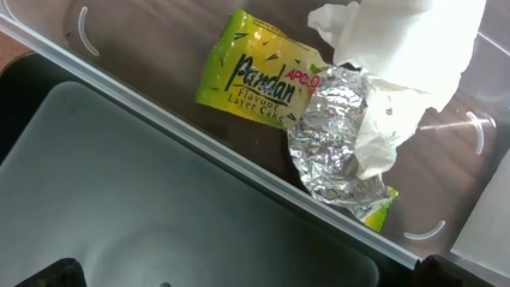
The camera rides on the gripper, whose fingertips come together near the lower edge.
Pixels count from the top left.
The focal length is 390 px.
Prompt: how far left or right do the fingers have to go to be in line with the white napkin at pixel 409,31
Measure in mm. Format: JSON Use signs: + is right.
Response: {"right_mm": 81}

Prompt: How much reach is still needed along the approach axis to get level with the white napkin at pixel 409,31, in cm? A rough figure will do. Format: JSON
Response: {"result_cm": 13}

